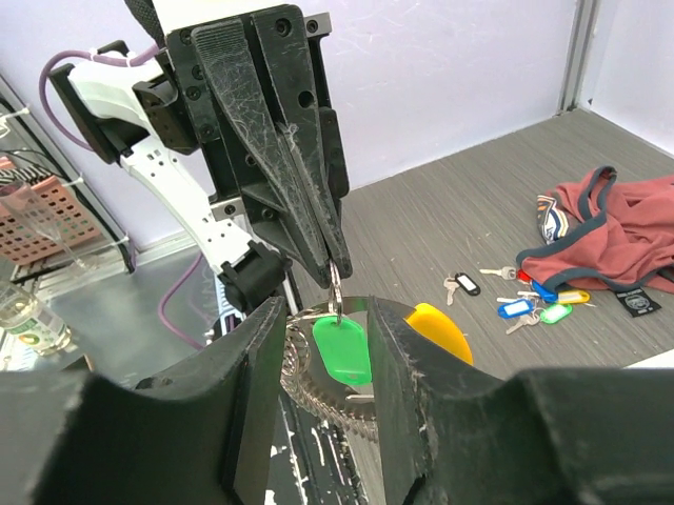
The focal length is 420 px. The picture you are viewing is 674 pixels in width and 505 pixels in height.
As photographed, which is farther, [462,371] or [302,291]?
[302,291]

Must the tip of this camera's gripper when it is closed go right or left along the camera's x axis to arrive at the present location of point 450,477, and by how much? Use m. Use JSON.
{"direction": "right", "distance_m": 0.019}

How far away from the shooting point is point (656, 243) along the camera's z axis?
0.54 metres

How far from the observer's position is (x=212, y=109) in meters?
0.20

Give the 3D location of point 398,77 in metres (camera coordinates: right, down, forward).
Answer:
(0.130, -0.347, 0.794)

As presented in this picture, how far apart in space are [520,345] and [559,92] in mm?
662

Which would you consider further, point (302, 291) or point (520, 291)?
point (302, 291)

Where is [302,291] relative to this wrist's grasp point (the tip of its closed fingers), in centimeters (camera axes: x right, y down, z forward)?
(-4.5, 4.0, 54.0)

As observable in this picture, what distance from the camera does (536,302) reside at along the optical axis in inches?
22.91

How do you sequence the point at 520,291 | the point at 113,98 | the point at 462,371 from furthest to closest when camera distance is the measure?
the point at 520,291, the point at 113,98, the point at 462,371

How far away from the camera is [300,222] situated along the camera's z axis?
174mm

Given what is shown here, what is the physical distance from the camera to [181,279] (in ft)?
2.55

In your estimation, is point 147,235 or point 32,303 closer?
point 32,303

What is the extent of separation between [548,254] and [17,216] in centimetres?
91.8

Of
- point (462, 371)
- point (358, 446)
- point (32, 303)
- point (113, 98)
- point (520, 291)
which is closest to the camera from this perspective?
point (462, 371)

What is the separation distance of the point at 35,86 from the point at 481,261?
742 millimetres

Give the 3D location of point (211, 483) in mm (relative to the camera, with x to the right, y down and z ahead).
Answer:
(-19, 36, 66)

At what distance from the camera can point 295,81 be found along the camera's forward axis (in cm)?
18.3

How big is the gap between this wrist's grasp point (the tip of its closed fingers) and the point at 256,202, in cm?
9.3

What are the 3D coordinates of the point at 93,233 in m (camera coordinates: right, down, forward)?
(-0.480, -0.049, 0.828)

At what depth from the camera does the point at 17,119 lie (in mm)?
633

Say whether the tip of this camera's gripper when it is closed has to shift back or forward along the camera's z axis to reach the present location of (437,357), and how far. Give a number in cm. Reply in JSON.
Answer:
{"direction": "back", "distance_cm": 5.9}

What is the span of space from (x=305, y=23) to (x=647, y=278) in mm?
589

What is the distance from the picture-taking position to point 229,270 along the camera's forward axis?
0.54m

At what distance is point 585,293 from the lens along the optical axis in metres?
0.57

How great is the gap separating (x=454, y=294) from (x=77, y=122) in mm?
551

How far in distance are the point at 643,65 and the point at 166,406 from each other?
3.230ft
